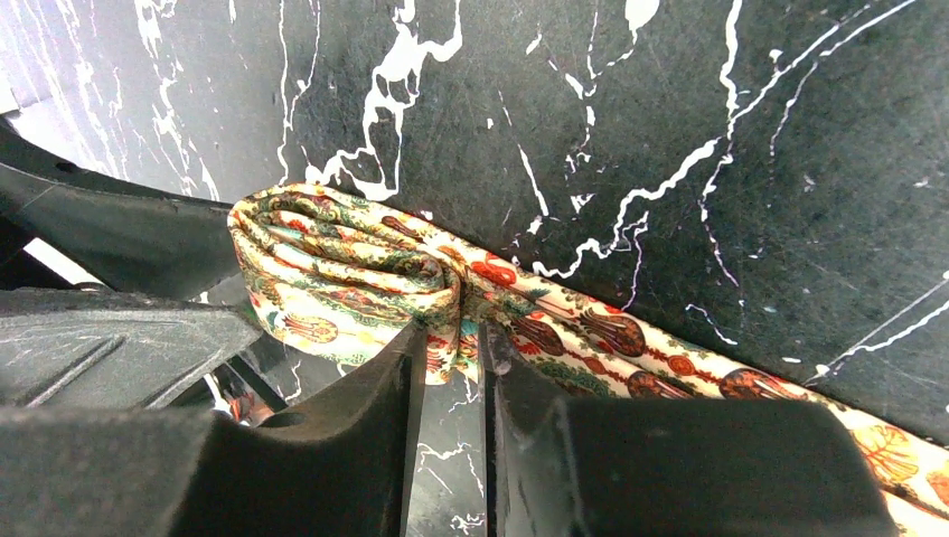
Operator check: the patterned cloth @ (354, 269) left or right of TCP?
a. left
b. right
a
